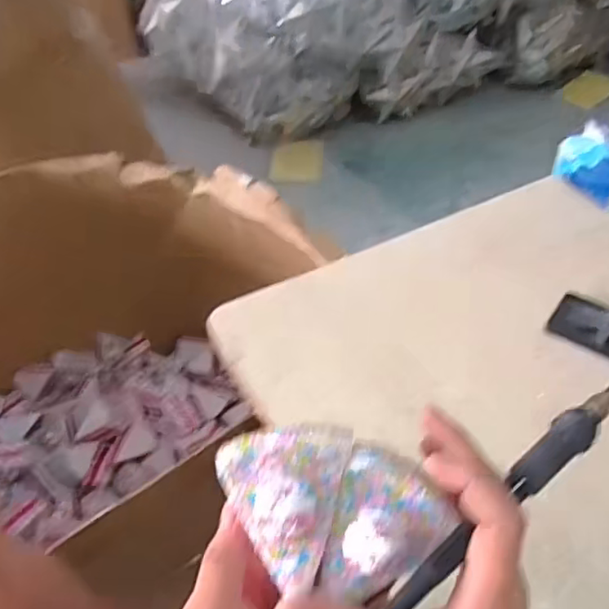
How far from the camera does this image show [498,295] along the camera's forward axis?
2.505ft

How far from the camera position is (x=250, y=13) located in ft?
7.532

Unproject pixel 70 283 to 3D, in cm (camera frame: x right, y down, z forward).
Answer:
(-47.9, -3.8, 130.9)

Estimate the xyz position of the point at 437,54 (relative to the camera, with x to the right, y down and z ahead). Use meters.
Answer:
(0.524, -0.963, 2.423)

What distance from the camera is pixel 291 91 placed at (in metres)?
2.270

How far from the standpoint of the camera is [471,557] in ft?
0.865

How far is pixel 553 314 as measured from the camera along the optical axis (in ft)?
2.430

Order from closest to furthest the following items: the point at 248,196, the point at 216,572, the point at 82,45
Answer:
the point at 216,572 < the point at 248,196 < the point at 82,45

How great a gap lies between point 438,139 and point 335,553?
242.8cm

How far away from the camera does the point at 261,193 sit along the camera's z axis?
112.2cm

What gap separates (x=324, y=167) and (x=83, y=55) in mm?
983

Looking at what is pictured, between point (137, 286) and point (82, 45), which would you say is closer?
point (137, 286)

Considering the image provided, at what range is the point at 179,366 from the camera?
1454 millimetres

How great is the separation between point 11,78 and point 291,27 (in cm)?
100.2

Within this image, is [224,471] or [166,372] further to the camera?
[166,372]

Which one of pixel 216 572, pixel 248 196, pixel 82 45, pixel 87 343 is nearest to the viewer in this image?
pixel 216 572

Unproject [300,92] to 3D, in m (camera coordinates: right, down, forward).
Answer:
(-0.009, -0.755, 2.280)

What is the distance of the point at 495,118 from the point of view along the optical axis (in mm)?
2634

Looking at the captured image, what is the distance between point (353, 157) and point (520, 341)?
181.0cm

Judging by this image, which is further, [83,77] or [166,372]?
[83,77]

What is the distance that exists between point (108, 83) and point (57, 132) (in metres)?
0.186

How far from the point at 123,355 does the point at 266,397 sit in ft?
2.735

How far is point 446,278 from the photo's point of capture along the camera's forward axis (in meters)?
0.796
